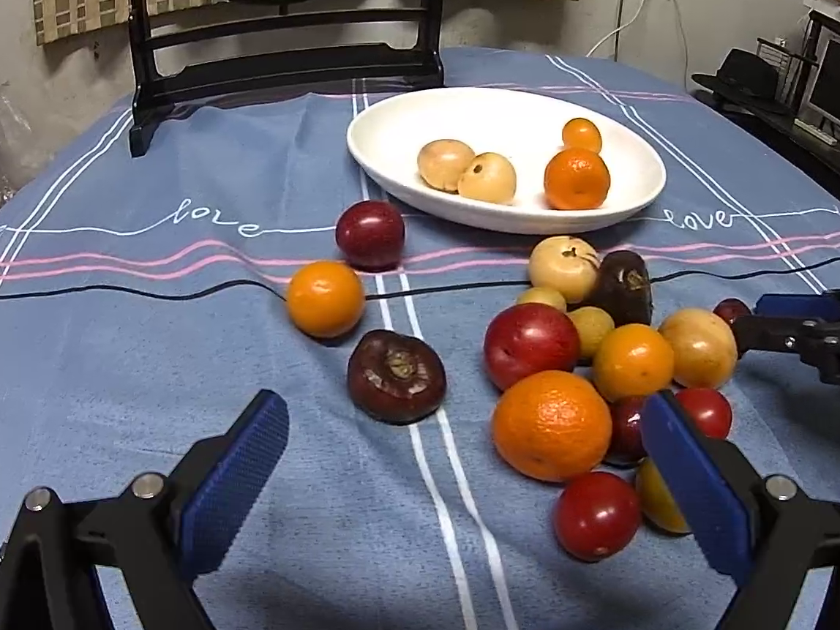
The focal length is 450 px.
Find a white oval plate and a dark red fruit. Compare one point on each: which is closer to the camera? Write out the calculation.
White oval plate: pixel (518, 126), depth ≈ 42.7 cm
Dark red fruit: pixel (372, 232), depth ≈ 24.1 cm
Depths: 24.1 < 42.7
Closer to the camera: dark red fruit
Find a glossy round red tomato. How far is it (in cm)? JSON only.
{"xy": [709, 410], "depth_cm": 16.4}
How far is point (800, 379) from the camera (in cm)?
20.1
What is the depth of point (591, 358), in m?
0.204
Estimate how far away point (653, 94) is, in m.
0.567
